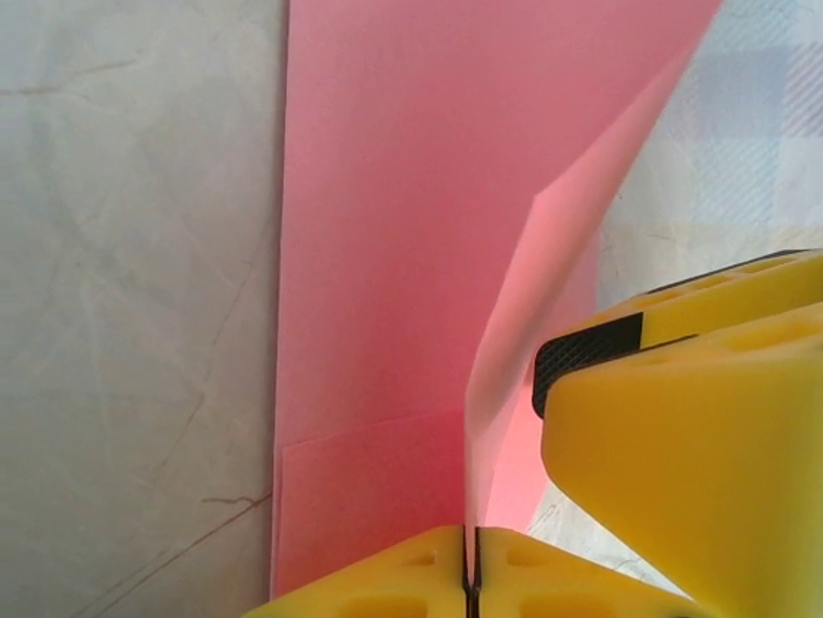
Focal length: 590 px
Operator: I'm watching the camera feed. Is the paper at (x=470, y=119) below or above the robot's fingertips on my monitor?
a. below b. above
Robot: b.
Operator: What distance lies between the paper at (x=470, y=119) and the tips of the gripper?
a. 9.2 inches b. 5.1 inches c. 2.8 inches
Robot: c.
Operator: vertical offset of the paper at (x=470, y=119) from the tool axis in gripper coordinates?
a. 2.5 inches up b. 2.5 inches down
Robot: a.
